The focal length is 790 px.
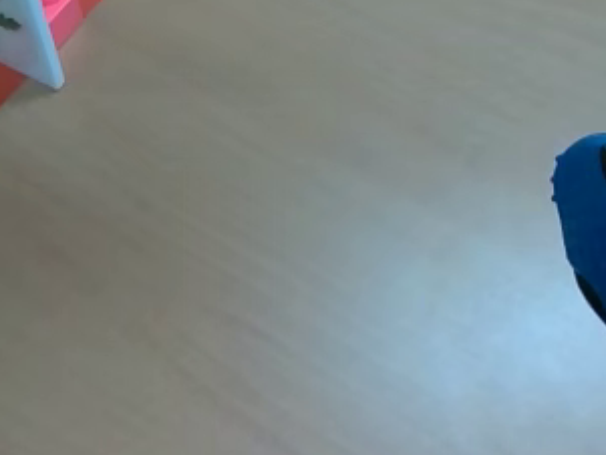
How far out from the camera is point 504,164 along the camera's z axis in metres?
0.34

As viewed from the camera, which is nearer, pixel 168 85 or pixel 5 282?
pixel 5 282

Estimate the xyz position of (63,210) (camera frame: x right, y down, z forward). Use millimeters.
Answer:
(-95, -7, 315)

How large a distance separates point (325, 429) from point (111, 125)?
0.15 m

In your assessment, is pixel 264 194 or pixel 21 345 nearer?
pixel 21 345

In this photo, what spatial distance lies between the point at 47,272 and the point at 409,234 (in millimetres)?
144

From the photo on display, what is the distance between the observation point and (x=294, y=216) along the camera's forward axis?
1.065ft

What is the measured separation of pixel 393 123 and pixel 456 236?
5.7cm

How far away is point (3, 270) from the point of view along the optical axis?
304 mm

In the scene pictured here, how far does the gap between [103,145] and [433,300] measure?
0.15 m

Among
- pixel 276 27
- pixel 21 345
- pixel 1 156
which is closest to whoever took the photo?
pixel 21 345

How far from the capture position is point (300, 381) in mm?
299

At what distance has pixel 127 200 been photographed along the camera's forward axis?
1.049 feet

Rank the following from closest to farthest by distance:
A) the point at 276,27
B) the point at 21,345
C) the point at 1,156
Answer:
the point at 21,345
the point at 1,156
the point at 276,27

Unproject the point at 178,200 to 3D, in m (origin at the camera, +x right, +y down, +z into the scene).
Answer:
(-0.051, -0.012, 0.322)

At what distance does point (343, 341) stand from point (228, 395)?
48 millimetres

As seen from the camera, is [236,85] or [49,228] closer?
[49,228]

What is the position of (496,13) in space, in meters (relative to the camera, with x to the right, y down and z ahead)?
(0.095, -0.105, 0.376)

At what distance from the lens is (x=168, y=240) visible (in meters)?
0.32

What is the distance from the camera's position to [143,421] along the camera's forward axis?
0.946ft

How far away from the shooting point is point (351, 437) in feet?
0.96

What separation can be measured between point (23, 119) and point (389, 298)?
0.555ft

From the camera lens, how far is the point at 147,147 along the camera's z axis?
1.082 feet
